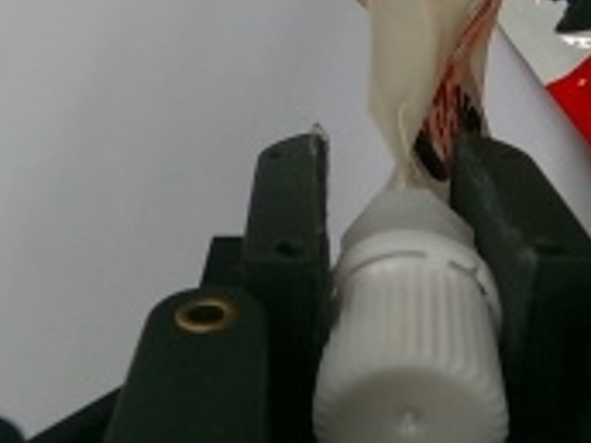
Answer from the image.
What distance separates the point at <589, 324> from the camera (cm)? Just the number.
7.8
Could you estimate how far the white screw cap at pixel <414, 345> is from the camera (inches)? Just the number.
3.0
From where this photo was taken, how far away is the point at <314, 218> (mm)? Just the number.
88
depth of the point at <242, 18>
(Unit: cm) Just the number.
34.2
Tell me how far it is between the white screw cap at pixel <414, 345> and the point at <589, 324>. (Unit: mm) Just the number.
19
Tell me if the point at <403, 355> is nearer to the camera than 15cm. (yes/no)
Yes
